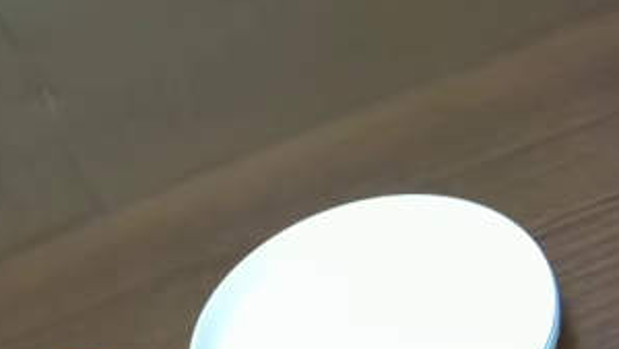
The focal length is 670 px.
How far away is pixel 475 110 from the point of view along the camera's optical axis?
54.7cm

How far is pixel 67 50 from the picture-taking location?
56.2 cm

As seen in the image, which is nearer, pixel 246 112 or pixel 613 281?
pixel 613 281

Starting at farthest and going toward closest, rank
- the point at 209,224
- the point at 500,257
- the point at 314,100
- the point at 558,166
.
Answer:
the point at 314,100 > the point at 209,224 > the point at 558,166 > the point at 500,257

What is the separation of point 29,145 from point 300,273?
33.1 cm

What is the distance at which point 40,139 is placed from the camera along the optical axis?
0.59m

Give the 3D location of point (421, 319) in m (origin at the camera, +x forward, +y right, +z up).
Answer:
(0.355, 0.056, -0.074)

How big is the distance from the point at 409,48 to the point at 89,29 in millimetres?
281

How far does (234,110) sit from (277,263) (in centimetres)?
24.0

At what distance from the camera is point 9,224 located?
2.050ft

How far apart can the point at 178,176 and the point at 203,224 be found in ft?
0.33

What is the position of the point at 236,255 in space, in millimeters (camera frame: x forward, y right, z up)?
(487, -55, -58)

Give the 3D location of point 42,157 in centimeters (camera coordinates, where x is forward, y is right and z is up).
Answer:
(60.1, -25.2, 1.6)

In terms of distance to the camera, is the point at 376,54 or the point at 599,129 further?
the point at 376,54

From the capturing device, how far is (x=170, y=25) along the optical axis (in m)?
0.57

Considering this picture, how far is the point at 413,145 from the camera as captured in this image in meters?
0.53

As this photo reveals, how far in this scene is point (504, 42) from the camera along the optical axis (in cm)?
62.0

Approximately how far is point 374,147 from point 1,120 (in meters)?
0.34

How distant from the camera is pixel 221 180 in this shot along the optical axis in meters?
0.60

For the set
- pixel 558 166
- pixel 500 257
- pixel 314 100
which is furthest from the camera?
pixel 314 100

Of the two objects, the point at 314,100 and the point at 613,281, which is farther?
the point at 314,100

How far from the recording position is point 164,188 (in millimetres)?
631

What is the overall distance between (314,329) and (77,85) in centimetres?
33.7
